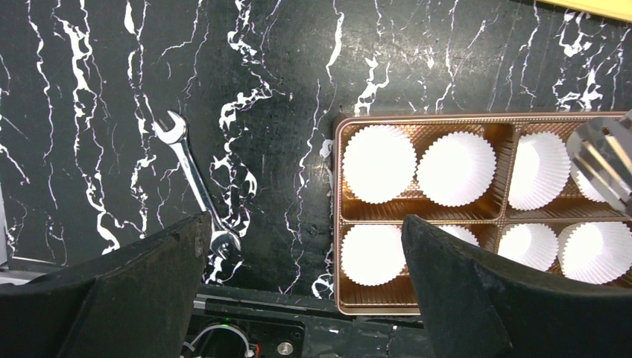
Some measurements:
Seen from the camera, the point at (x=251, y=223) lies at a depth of 37 centimeters.
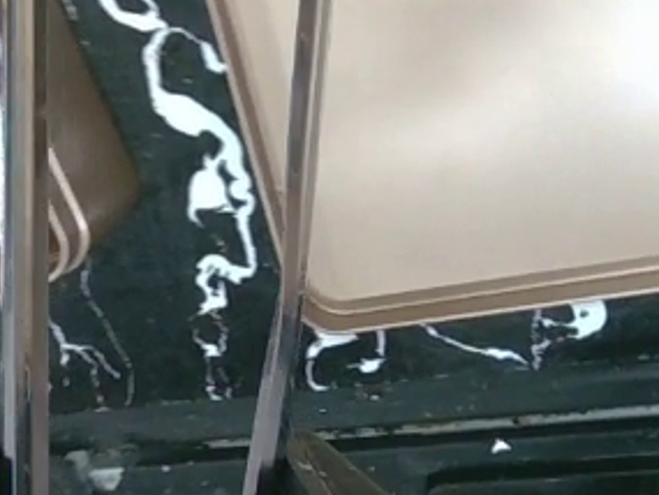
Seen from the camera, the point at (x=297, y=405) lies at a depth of 37 centimeters.
